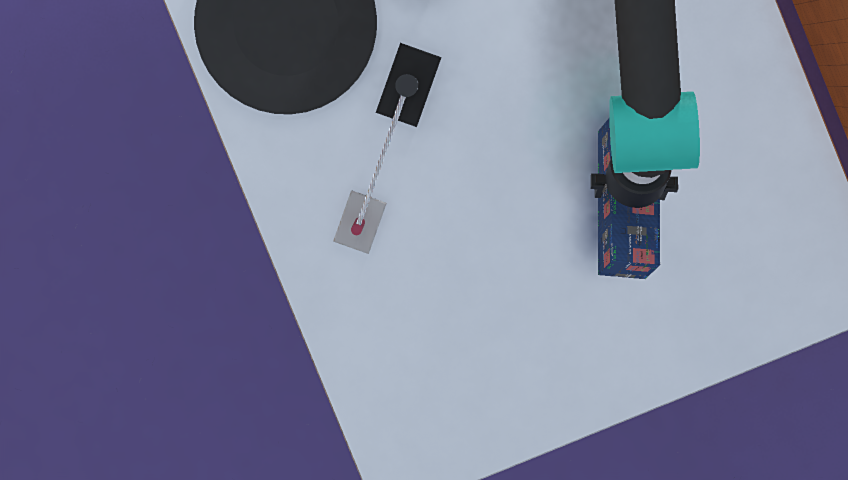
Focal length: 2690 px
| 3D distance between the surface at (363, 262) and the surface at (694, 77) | 1.8 feet |
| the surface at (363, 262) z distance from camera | 12.9 feet |
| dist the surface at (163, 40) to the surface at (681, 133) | 4.5 feet |
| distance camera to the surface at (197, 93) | 15.1 feet |
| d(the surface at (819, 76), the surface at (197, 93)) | 3.5 feet |
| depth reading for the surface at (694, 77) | 12.9 feet |
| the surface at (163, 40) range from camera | 15.1 feet |
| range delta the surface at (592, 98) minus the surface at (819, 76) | -2.2 feet |
